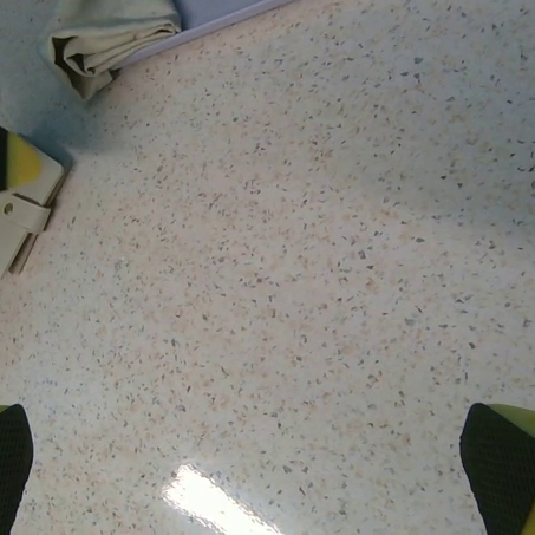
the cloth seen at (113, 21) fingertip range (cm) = 32.2
